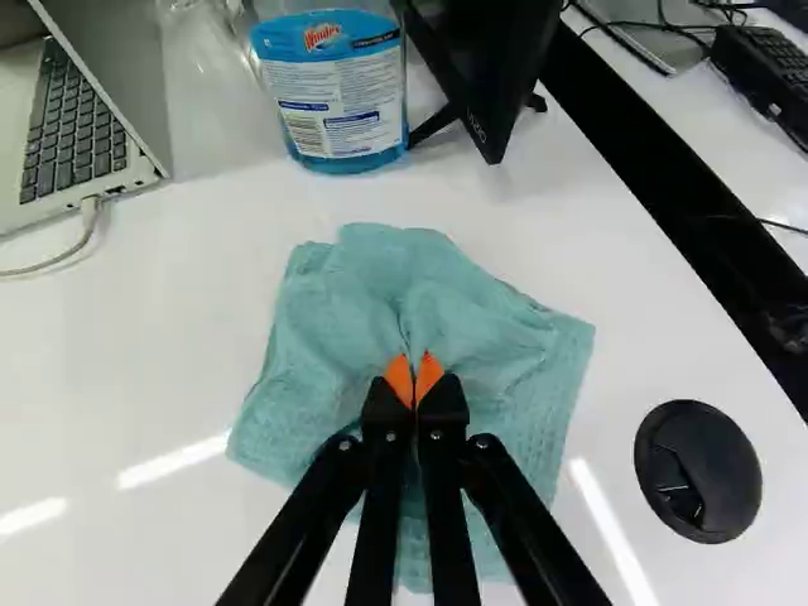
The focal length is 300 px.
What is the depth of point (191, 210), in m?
0.267
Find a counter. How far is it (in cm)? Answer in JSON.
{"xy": [139, 341], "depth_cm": 22.5}
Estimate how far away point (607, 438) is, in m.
0.204
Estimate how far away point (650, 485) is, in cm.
19.3
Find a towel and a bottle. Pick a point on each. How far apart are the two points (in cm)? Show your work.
Towel: pixel (354, 296), depth ≈ 21.1 cm
Bottle: pixel (335, 109), depth ≈ 22.1 cm
Gap across the image ≈ 13.9 cm
Depth gap = 22.1 - 21.1 = 1.0 cm
Distance = sqrt(gap across the image^2 + depth gap^2) = sqrt(13.9^2 + 1.0^2) = 13.9 cm
